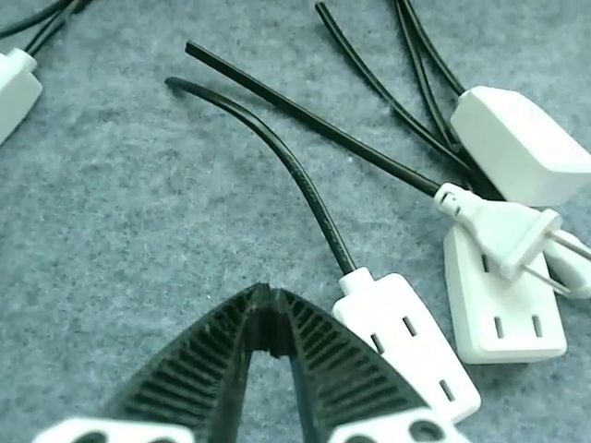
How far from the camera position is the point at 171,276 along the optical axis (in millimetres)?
164

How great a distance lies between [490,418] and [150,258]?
0.139m

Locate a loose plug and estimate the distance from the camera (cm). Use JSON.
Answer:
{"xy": [504, 227], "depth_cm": 13.6}

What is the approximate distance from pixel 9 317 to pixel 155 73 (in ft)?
0.400

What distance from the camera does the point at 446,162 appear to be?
0.589 ft

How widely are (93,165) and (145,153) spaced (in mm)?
23

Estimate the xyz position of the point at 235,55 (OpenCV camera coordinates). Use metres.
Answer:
(-0.035, -0.080, 0.202)

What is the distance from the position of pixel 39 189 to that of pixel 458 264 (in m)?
0.174

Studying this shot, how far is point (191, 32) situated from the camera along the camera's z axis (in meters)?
0.207

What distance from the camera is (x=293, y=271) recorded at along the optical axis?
164 millimetres

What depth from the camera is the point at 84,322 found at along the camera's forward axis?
0.159m

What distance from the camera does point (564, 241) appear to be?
0.453ft

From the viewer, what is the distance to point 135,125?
0.189m

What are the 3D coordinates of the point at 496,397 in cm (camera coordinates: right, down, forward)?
(6.6, 6.2, 14.7)

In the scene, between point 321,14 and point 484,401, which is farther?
point 321,14

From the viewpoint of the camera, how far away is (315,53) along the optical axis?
201 millimetres

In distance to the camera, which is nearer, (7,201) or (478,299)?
(478,299)

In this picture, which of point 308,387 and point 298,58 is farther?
point 298,58
